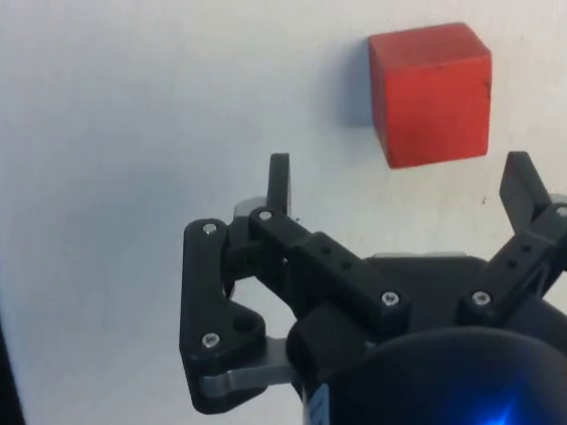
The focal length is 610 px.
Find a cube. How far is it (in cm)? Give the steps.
Location: (429, 93)
Edge pixels: (424, 28), (442, 162)
Size in pixels = sqrt((442 - 424)**2 + (162 - 28)**2) = 135 px
Actual size ~ 6.6 cm
Depth = focal length * actual size / size in pixels = 610 * 6.6 / 135 = 29.8 cm
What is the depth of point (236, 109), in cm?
31.9
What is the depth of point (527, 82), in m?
0.325
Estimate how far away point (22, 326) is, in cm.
39.4
